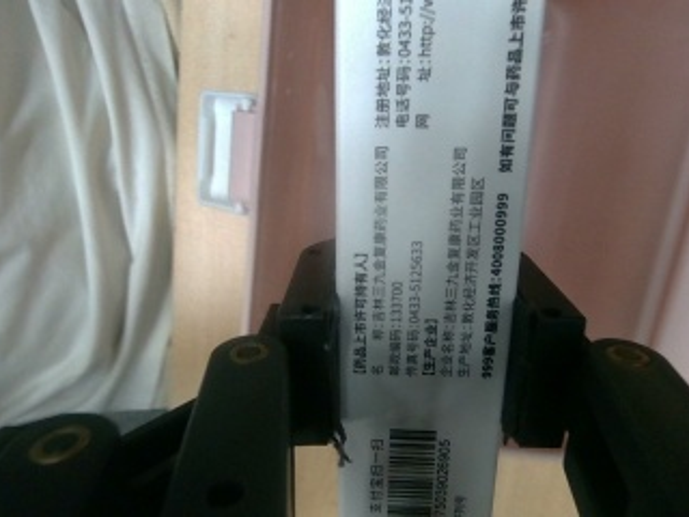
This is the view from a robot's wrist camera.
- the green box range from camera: Green box not visible
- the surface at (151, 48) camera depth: 29.0 centimetres
